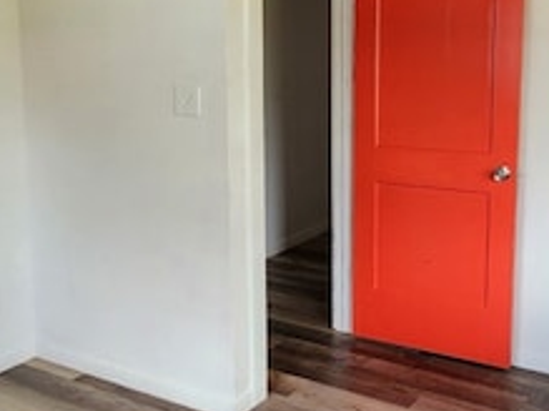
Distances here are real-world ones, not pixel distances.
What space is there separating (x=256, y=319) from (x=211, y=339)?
0.20 metres

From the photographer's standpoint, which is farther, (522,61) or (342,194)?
(342,194)

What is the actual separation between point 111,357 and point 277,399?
0.74 metres

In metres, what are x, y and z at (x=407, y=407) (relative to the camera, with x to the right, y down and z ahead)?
(0.53, 0.79, 3.04)

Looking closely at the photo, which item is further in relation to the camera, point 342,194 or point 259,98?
point 342,194

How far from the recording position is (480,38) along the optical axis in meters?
3.05

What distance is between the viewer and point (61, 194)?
3.31 m

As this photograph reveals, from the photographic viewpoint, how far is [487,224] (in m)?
3.21

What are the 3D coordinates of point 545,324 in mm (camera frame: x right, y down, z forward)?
(1174, 507, 3241)

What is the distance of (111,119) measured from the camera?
120 inches

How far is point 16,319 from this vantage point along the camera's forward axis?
3.51 metres

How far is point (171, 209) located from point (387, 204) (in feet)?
3.44

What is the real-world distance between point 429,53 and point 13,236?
2.00 meters

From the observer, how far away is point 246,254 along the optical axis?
2934 millimetres

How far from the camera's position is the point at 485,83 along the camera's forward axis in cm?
308

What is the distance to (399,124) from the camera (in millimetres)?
3330

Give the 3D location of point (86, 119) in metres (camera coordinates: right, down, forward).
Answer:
(-0.77, -0.36, 3.13)

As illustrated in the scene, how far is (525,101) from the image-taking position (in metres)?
3.08

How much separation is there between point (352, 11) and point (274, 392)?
169 centimetres

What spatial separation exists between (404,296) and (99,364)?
1.39 metres

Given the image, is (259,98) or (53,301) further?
(53,301)
